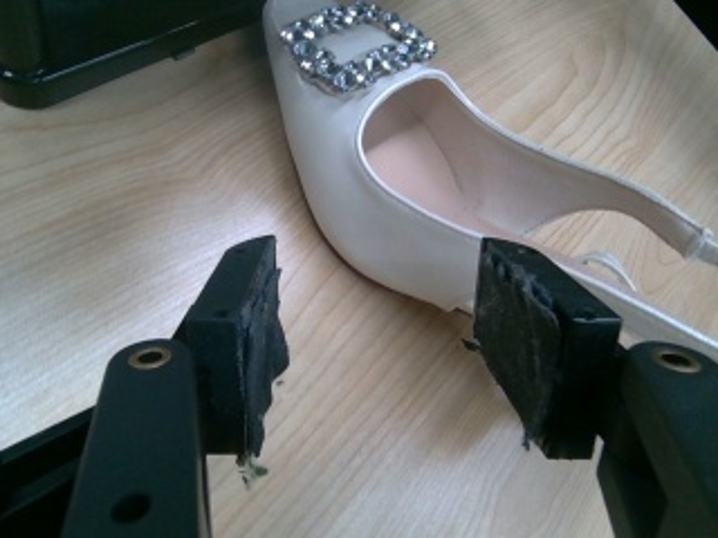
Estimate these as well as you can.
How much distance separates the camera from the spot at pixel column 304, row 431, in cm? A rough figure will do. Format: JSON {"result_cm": 16}
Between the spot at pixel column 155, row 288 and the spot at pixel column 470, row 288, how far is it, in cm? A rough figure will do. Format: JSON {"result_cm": 10}
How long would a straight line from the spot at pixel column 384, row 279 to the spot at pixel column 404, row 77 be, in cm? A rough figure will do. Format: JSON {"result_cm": 8}
